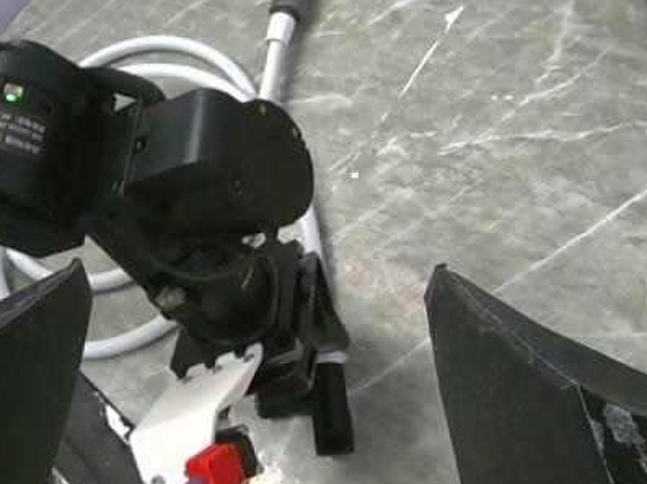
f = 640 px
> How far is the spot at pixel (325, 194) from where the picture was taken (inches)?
20.1
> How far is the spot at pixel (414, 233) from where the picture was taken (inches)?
18.7
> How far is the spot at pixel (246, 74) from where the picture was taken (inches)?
23.0
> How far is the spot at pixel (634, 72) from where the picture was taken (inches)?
18.4
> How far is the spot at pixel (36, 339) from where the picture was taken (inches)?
4.5
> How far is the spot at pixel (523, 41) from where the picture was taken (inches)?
19.9
